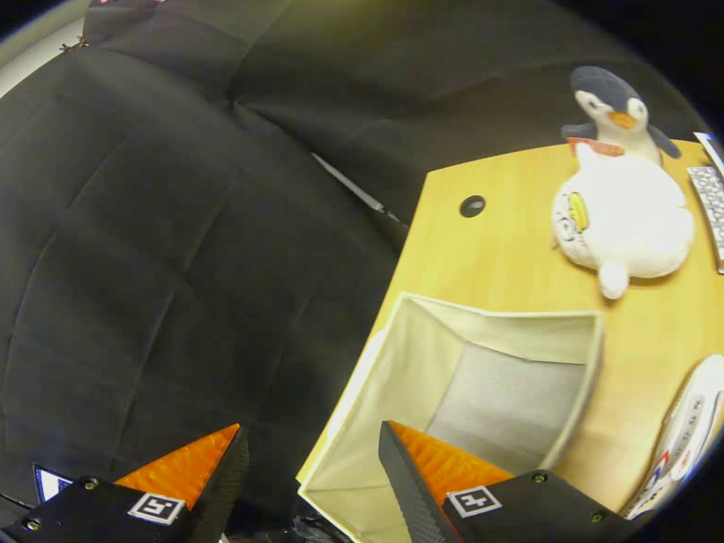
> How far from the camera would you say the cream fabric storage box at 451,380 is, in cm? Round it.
36
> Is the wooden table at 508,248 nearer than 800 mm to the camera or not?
Yes
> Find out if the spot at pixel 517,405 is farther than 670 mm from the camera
No
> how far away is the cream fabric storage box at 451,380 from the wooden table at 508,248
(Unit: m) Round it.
0.24
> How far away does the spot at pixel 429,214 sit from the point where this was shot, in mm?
633
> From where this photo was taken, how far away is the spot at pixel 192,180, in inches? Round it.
27
